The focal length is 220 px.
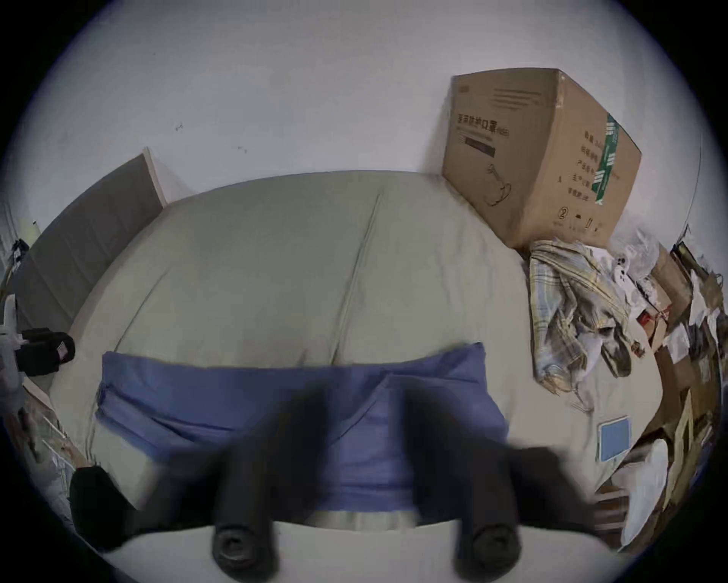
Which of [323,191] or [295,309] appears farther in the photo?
[323,191]

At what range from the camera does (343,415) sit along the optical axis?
0.192 metres

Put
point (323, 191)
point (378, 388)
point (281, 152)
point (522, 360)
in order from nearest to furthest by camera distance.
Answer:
point (378, 388), point (522, 360), point (323, 191), point (281, 152)

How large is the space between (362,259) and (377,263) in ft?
0.103

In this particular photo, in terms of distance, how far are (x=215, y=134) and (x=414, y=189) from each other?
0.938 meters

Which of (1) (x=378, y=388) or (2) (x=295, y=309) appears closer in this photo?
(1) (x=378, y=388)

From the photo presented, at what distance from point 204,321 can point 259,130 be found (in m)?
0.872

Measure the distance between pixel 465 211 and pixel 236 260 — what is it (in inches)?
26.30

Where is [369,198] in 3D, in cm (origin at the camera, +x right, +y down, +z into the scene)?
(1.7, -29.2, 63.6)

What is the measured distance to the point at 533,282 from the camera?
37.5cm

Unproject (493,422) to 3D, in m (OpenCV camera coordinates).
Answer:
(0.143, 0.144, 0.182)

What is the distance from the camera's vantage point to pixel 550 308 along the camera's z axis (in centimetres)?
31.9

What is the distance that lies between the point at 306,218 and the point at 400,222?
0.251 meters

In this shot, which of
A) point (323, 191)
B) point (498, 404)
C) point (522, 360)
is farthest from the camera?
point (323, 191)

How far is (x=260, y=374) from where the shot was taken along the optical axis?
0.254m

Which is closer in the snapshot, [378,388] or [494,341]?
[378,388]

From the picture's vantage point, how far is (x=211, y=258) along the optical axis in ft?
1.428

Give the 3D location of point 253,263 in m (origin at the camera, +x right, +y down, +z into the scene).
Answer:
(-0.236, -0.060, 0.417)

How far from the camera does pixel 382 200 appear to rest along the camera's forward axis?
633mm

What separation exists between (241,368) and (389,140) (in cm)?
98.7

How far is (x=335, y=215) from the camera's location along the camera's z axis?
1.827ft

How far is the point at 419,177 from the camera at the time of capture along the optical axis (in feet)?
2.718

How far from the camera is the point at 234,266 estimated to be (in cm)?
41.3
